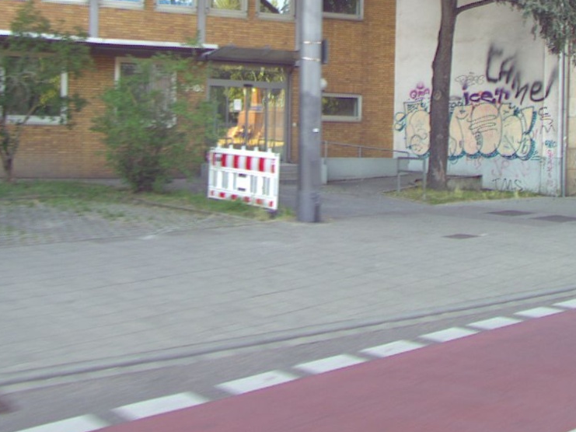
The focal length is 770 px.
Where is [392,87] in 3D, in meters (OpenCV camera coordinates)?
(3.31, -3.95, 24.59)

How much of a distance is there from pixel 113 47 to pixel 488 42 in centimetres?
1071

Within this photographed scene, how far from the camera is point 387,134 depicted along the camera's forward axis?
24668 mm

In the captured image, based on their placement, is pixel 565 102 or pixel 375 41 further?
pixel 375 41

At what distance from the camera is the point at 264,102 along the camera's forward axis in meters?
22.2

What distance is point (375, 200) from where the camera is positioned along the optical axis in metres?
16.7

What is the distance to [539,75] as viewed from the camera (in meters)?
21.4

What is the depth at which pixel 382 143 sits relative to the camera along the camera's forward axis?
24.6 m

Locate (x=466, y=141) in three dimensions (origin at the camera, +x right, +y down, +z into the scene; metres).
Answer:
(5.26, -2.15, 23.12)

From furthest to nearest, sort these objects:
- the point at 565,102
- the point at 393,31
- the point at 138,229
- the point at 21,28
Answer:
the point at 393,31, the point at 565,102, the point at 21,28, the point at 138,229

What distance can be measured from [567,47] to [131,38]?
1169cm

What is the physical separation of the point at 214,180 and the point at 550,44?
11.1 metres

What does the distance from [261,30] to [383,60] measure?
4625 millimetres

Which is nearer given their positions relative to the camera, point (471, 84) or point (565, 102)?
point (565, 102)

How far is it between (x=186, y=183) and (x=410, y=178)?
6.28 meters

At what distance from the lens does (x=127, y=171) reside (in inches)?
634

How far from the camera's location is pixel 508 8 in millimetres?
21891

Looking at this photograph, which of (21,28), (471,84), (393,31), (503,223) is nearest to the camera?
(503,223)

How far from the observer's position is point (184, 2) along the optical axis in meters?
20.7

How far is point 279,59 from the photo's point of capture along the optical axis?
21793 millimetres

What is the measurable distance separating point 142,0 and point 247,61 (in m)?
3.41

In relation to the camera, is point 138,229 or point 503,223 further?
point 503,223

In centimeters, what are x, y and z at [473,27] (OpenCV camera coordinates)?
(542, -536, 2271)
